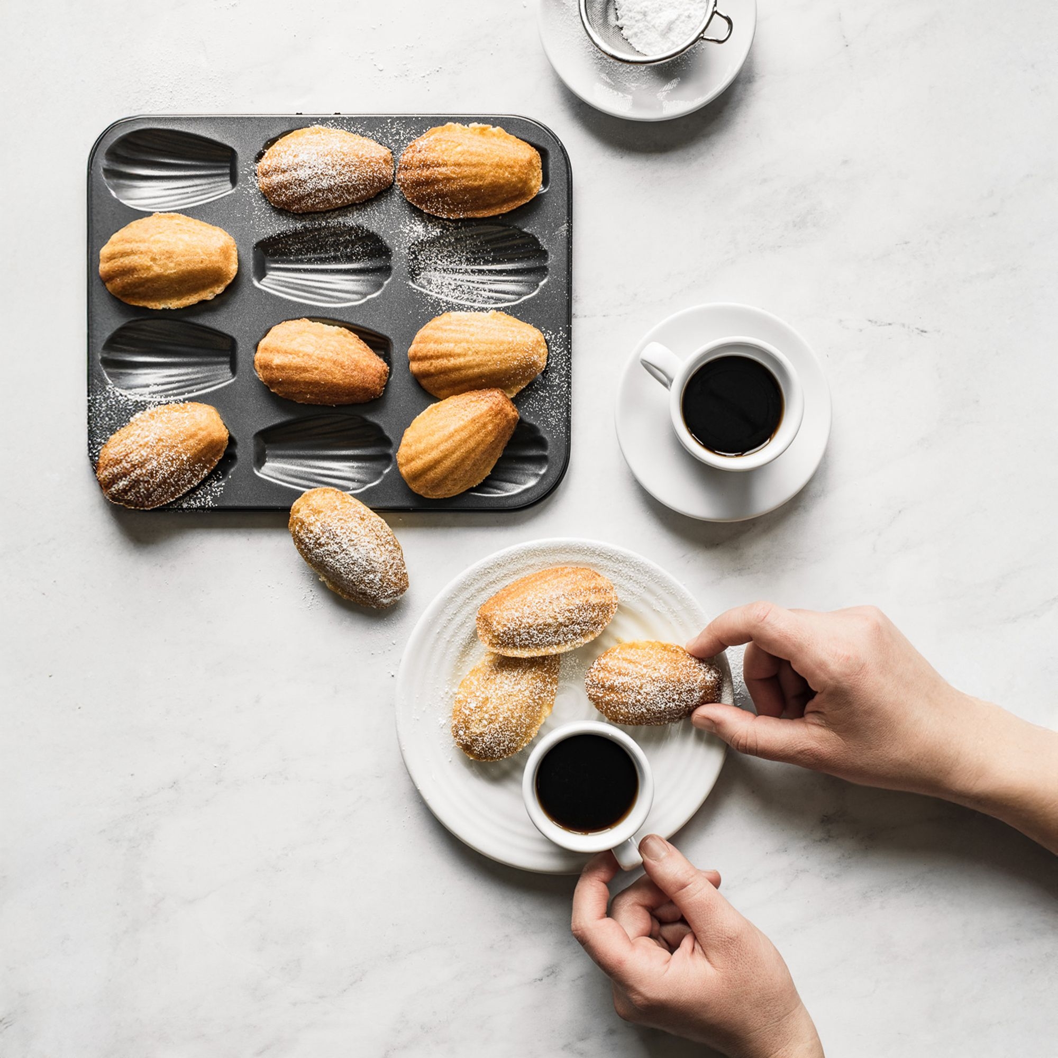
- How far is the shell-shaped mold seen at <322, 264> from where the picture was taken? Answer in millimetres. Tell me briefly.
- 700 mm.
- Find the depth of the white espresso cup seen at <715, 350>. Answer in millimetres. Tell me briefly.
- 658 mm or so.
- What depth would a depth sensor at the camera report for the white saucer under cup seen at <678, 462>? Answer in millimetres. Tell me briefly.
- Somewhere near 688 mm.
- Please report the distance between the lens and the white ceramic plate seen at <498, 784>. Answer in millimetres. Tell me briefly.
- About 689 mm.
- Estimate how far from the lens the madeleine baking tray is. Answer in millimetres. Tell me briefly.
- Around 701 mm.
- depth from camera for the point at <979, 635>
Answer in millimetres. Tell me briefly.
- Maybe 716 mm.
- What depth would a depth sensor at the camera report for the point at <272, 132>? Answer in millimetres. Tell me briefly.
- Its depth is about 685 mm.
